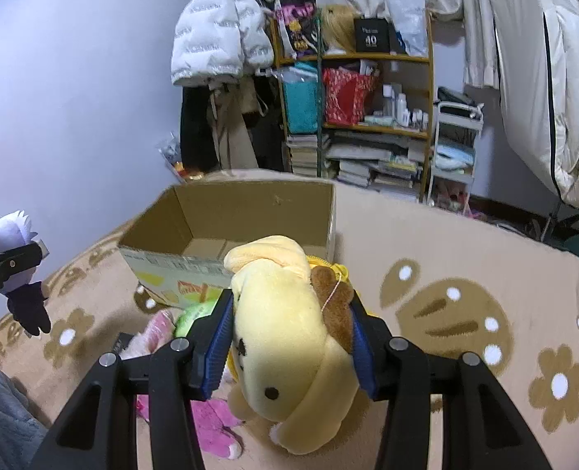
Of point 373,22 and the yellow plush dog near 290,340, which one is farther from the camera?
point 373,22

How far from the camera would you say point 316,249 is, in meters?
0.369m

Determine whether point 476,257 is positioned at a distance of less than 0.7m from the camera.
yes

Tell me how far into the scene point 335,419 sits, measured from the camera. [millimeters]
80mm

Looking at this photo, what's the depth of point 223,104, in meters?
1.056m

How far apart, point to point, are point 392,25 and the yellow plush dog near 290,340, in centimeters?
116.5cm

